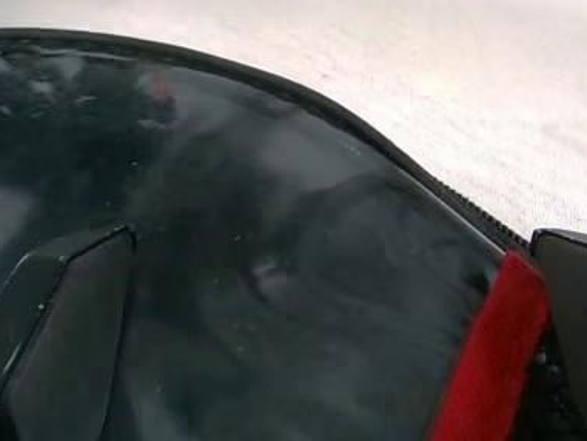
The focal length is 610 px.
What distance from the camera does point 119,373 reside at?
0.095 m

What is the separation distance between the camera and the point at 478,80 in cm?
17.6

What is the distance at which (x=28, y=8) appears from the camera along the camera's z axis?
0.577ft

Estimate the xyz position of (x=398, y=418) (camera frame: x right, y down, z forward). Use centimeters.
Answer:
(1.6, 3.0, 9.2)

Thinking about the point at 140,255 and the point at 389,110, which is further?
the point at 389,110

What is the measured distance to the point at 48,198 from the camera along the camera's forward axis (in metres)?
0.120

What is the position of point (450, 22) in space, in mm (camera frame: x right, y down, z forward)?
(51, -65, 195)

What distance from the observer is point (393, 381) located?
9.6 cm

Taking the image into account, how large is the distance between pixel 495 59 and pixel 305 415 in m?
0.134

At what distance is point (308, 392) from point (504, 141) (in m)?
0.097

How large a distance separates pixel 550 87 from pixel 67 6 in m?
0.146

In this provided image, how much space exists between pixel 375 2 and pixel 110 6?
0.086 meters

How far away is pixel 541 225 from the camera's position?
143 millimetres

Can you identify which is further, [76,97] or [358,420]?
[76,97]

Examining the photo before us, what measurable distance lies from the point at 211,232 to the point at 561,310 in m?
0.062

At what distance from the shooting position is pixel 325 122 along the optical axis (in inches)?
5.15

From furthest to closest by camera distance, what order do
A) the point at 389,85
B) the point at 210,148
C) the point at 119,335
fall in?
1. the point at 389,85
2. the point at 210,148
3. the point at 119,335

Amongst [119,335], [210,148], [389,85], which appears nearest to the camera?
[119,335]

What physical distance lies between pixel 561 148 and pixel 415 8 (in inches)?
2.82

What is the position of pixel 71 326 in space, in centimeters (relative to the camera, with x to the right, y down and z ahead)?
(-2.6, 1.3, 7.2)

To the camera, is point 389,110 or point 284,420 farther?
point 389,110

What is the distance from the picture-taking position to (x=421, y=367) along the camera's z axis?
9.7cm

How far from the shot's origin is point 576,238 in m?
0.092
